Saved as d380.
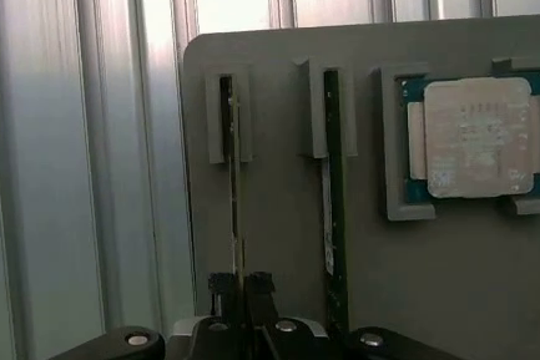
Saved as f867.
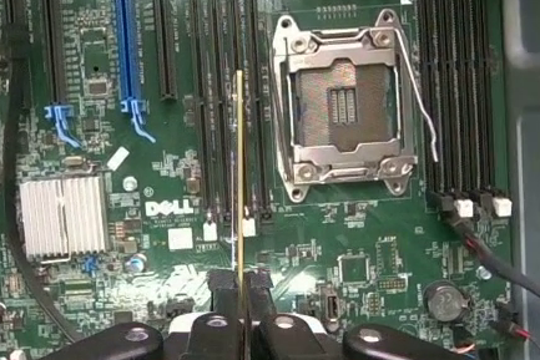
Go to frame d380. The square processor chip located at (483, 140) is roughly 4 centimetres across.
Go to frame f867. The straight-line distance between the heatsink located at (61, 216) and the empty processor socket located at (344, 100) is 17 centimetres.
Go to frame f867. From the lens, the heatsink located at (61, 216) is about 27 centimetres away.
